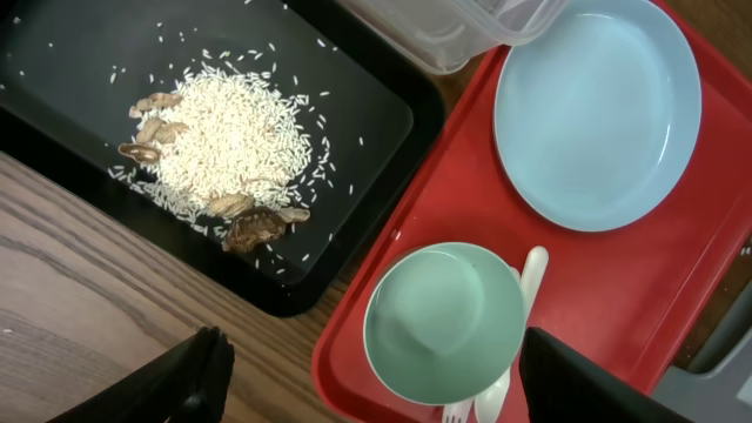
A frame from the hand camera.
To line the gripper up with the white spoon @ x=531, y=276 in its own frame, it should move 5.1 inches to the right and 4.6 inches down.
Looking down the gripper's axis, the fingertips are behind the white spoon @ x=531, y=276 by 7.5 inches.
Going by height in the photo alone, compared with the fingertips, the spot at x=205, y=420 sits lower.
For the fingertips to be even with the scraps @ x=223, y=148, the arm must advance 7.2 inches.
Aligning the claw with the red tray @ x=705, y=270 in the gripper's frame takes 12.1 inches to the right and 5.2 inches down.
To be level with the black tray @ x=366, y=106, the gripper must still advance 8.4 inches.
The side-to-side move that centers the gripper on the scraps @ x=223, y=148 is 4.1 inches to the left.
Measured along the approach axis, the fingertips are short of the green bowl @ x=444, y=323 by 6.7 inches.
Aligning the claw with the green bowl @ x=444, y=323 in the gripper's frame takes 2.2 inches to the right and 5.8 inches down.
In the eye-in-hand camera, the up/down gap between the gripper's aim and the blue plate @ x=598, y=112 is 0.3 inches up.
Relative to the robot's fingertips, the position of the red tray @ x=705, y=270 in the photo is higher.
